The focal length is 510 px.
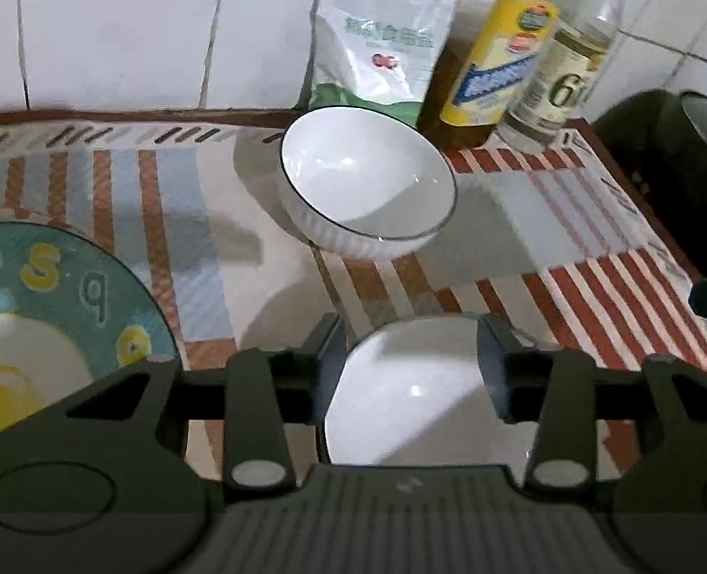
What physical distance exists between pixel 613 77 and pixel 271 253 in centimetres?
49.7

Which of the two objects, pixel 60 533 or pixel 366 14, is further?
pixel 366 14

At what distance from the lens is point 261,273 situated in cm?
32.8

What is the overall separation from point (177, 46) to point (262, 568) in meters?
0.388

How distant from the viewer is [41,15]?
0.280 meters

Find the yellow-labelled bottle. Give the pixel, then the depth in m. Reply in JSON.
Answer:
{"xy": [501, 54], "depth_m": 0.375}

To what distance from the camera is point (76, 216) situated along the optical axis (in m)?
0.305

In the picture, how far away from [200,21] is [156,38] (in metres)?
0.037

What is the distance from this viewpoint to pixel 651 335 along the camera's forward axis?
0.395 metres

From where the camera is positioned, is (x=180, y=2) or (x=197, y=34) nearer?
(x=180, y=2)

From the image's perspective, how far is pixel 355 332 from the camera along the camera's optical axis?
32.4 cm

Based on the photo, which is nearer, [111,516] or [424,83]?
[111,516]

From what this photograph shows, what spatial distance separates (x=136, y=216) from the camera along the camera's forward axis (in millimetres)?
321

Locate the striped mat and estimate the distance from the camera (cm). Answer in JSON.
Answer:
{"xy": [573, 220], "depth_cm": 45.9}

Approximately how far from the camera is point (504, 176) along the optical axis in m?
0.466

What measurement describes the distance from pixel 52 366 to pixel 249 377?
7.64 inches

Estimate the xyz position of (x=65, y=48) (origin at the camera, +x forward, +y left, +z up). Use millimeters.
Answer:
(310, 222, 166)

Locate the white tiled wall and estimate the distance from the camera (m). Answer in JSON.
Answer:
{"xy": [138, 7], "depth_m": 0.309}

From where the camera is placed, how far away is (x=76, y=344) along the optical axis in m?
0.238

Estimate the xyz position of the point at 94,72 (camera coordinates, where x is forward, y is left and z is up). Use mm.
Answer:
(338, 207, 157)

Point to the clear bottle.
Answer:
(573, 54)
